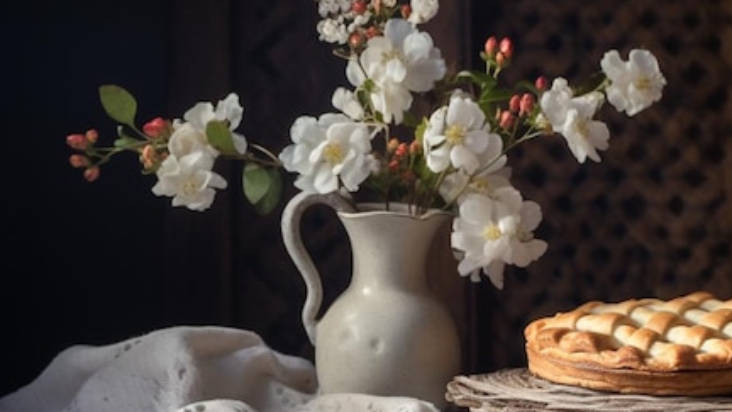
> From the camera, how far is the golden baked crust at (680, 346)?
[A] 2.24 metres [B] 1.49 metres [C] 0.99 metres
[B] 1.49 metres
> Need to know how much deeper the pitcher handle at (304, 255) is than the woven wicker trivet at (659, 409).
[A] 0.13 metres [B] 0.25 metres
[B] 0.25 metres
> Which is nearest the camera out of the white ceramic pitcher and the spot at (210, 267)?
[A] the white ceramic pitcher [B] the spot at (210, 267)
[A] the white ceramic pitcher
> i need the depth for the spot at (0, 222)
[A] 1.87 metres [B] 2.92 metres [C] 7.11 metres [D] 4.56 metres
[A] 1.87 metres
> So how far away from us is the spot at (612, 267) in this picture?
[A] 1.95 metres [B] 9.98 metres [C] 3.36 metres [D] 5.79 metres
[A] 1.95 metres
